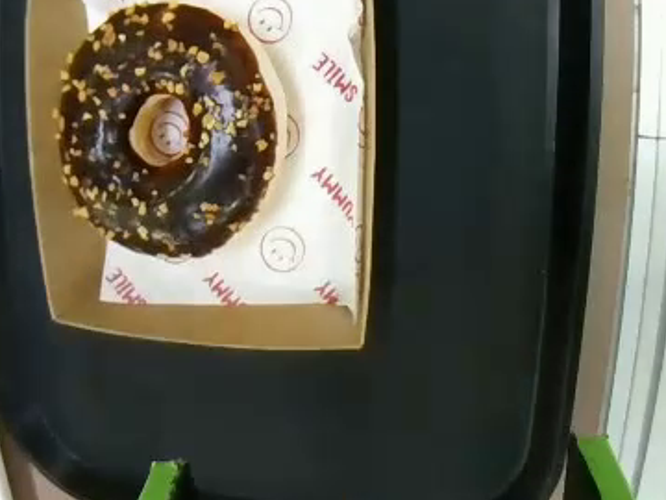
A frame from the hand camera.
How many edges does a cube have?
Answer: Twelve edges.
What's the depth to the large flat black tray at (454, 180) (cm)? Number only.
Answer: 24.2
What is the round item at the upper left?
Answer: It is a donut with dark glaze and chopped golden bits on top.
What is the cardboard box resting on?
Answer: A black tray.
distance from camera to the surface at (657, 425) (cm)? Number only.
Answer: 37.4
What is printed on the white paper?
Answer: It has smiley faces and the words "SMILE" and "YUMMY" printed on it.
